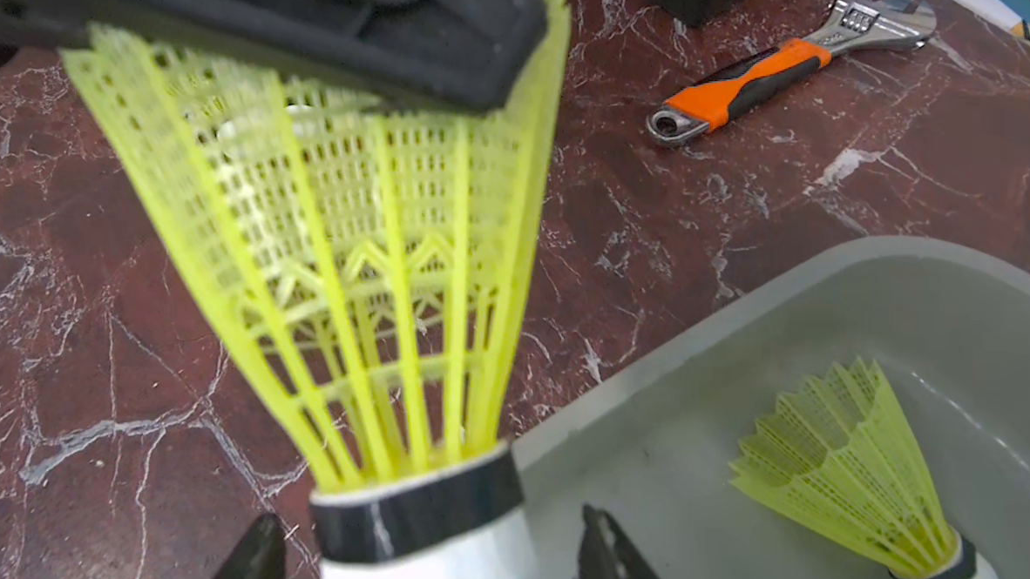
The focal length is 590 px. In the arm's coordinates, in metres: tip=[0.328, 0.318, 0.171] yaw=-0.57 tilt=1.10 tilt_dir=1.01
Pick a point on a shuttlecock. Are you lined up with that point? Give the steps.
Shuttlecock: pixel (835, 461)
Spot straight below the gripper: (432, 541)
Offset right in the image ≈ 0.131 m
Offset up in the image ≈ 0.036 m
Image right, in the arm's axes = (cos(yaw), sin(yaw)) = (cos(-0.57), sin(-0.57)) = (0.842, -0.540)
Image up, in the arm's axes = (-sin(yaw), cos(yaw)) = (0.540, 0.842)
Move = offset right · image right + offset up · image up = 0.131 · (0.842, -0.540) + 0.036 · (0.540, 0.842) = (0.130, -0.040) m
New position = tip + move = (0.328, 0.318) + (0.130, -0.040) = (0.458, 0.278) m
Distance to move = √(0.130² + (-0.040)²) = 0.136 m
Lined up (within 0.02 m)? 0.136 ≥ 0.02, so no
